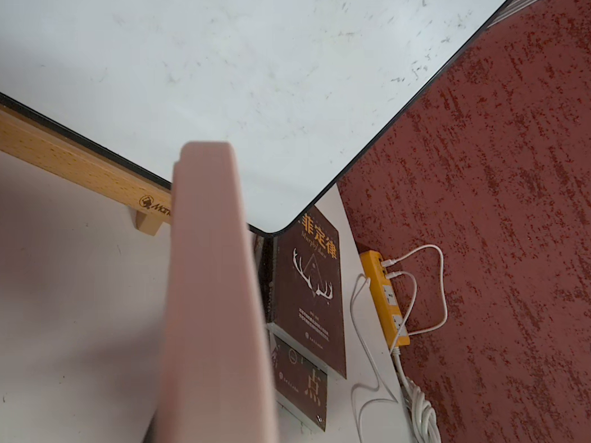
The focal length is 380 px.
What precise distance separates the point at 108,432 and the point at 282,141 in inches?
9.39

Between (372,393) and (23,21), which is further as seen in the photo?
(372,393)

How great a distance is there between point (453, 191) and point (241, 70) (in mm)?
579

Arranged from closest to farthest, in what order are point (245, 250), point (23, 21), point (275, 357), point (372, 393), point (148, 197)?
point (245, 250)
point (23, 21)
point (148, 197)
point (275, 357)
point (372, 393)

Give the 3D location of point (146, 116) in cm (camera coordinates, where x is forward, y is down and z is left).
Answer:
(23.6, -6.6, 10.0)

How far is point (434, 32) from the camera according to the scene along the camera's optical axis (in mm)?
328

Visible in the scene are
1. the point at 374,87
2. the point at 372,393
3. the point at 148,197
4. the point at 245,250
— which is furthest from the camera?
the point at 372,393

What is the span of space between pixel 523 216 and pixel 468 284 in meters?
0.13

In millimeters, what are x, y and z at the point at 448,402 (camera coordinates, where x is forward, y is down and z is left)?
(744, 286, -244)

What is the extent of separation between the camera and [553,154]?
27.03 inches

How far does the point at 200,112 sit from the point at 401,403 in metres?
0.59

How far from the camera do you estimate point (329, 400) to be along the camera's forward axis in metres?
0.49

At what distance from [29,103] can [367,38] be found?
0.24 metres

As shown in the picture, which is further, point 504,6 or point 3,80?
point 504,6

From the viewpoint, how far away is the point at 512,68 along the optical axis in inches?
28.05

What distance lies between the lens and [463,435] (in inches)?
28.94

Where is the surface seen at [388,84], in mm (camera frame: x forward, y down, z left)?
(338, -107, -72)

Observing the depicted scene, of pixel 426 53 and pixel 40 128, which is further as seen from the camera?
pixel 426 53

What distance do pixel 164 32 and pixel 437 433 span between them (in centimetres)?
67.5

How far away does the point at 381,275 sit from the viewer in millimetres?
759

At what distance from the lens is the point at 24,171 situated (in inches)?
9.01

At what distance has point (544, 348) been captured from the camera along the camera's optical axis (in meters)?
0.69

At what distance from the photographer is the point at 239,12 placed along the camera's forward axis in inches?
8.96
